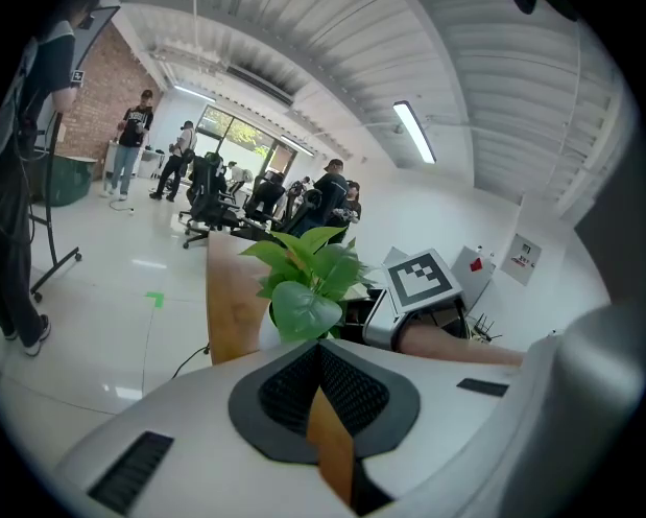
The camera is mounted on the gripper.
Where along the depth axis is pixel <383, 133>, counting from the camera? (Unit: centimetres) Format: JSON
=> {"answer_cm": 265.2}
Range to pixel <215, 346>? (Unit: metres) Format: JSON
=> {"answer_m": 0.202}
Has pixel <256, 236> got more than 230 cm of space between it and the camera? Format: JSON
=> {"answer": false}
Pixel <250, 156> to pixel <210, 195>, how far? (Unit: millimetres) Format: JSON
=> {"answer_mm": 4057}
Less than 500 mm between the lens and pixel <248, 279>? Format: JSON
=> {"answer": true}
